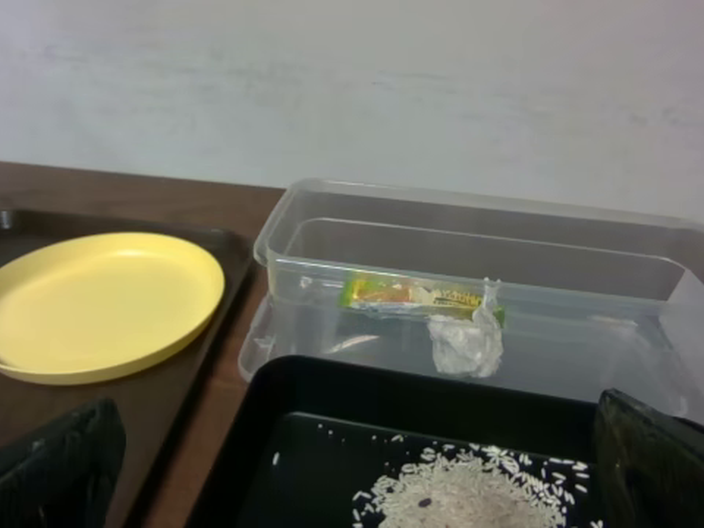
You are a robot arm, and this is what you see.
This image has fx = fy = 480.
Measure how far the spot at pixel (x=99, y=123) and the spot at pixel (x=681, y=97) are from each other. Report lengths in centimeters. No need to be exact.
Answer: 68 centimeters.
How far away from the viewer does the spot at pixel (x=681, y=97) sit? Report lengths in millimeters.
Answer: 508 millimeters.
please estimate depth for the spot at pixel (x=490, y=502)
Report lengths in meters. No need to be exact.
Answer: 0.25 meters.
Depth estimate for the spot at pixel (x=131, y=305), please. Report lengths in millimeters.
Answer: 377 millimeters.
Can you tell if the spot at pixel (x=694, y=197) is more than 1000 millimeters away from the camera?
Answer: No.
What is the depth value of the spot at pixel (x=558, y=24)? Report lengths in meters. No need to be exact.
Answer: 0.49 meters.
